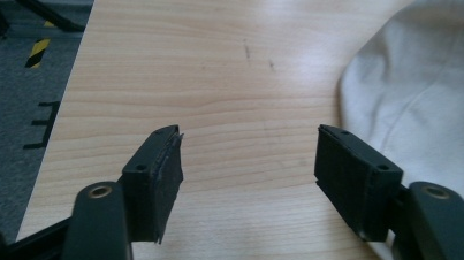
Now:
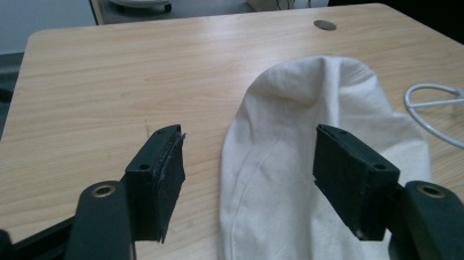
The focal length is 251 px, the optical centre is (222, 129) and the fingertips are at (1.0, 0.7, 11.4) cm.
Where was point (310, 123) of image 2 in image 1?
out of view
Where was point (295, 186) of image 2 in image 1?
[462, 142]
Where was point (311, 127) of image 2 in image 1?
out of view
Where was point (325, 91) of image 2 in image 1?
out of view
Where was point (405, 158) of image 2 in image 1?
out of view
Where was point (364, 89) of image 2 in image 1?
out of view
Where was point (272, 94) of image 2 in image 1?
[442, 21]
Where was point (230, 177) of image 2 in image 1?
[361, 117]
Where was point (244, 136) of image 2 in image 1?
[373, 75]
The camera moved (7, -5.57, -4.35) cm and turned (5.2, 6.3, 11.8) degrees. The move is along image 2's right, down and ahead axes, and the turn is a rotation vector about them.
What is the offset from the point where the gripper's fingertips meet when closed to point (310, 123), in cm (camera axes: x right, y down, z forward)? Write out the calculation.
Same point in image 1: out of view, so can't triangulate
Depth ≈ 21.9 cm
Right of the camera = (x - centre x) × depth / focal length = (310 - 222) × 21.9 / 251 = 7.7 cm
Down from the camera = (y - centre y) × depth / focal length = (123 - 129) × 21.9 / 251 = -0.5 cm
From the fingertips = (right, down, depth) - fingertips = (7.7, -0.5, 21.9) - (1.0, 0.7, 11.4) = (6.7, -1.2, 10.5) cm
Between the fingers? no
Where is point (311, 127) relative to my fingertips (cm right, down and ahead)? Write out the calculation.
Same point in image 1: out of view, so can't triangulate
Depth ≈ 21.8 cm
Right of the camera = (x - centre x) × depth / focal length = (311 - 222) × 21.8 / 251 = 7.7 cm
Down from the camera = (y - centre y) × depth / focal length = (127 - 129) × 21.8 / 251 = -0.2 cm
From the fingertips = (right, down, depth) - fingertips = (7.7, -0.2, 21.8) - (1.0, 0.7, 11.4) = (6.7, -0.9, 10.4) cm
Between the fingers? no
